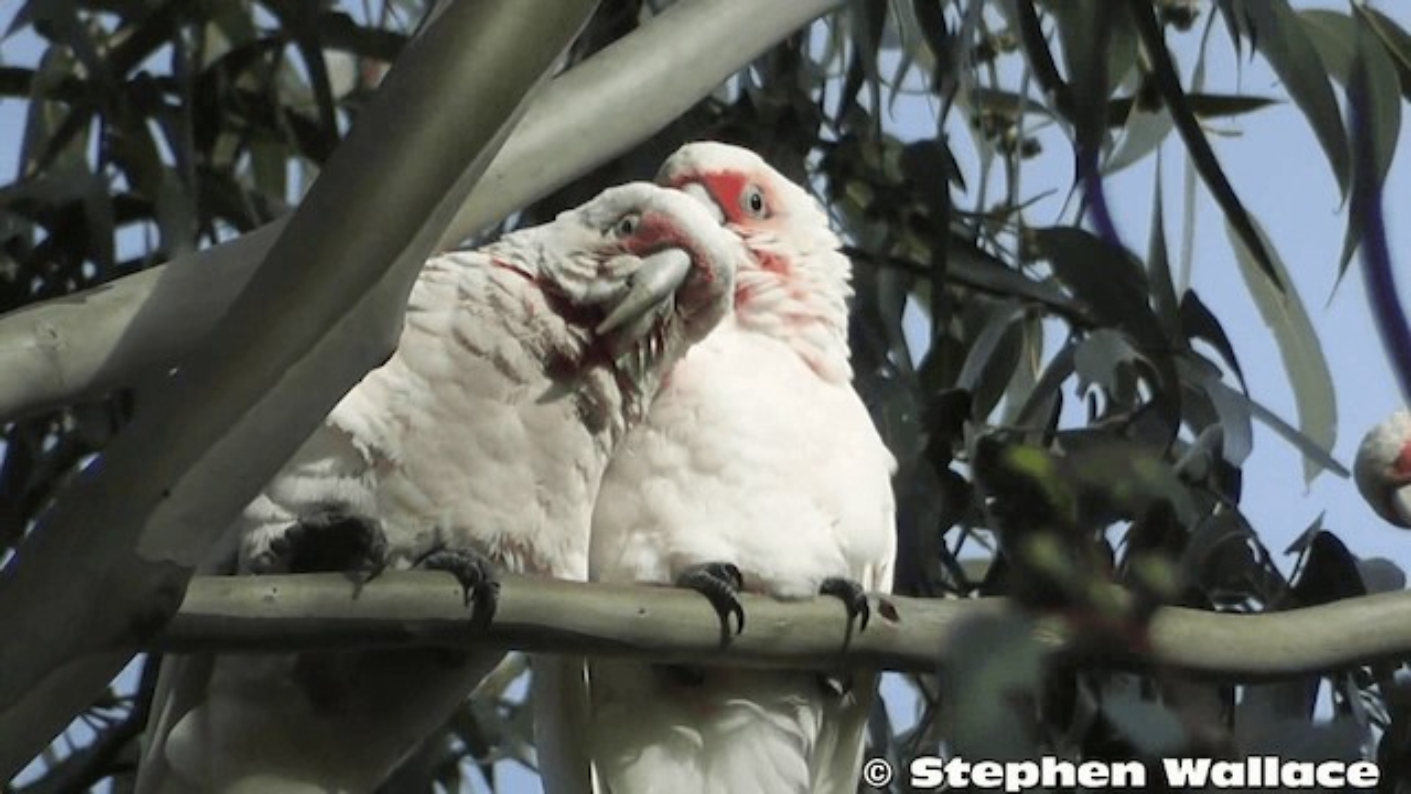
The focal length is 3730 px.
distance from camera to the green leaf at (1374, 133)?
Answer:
It's about 1.73 m away.
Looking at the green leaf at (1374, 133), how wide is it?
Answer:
My estimate is 0.02 m.
